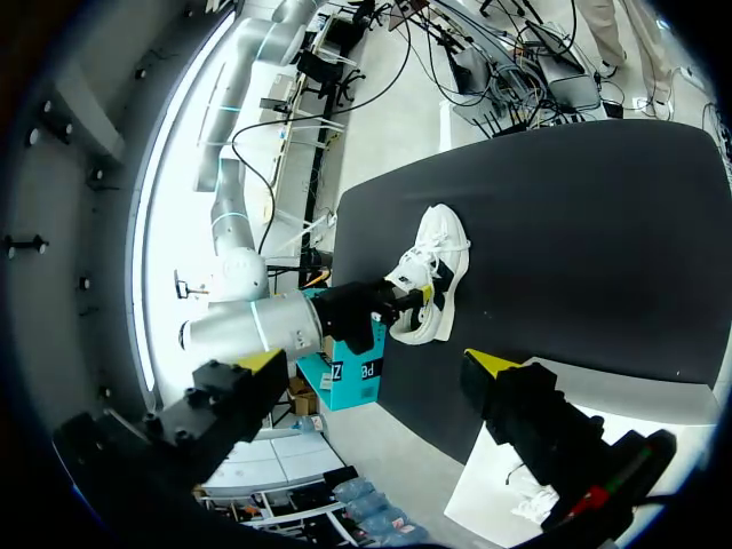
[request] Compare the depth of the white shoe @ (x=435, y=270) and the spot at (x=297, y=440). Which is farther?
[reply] The spot at (x=297, y=440).
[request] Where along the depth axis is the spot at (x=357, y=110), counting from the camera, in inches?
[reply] 101.9in.
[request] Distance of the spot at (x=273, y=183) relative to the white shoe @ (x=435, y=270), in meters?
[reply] 2.732m.
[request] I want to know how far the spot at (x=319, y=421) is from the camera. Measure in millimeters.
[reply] 2838mm.
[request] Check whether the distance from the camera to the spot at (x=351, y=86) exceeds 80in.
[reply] Yes.
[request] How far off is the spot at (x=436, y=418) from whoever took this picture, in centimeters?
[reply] 47.1cm.
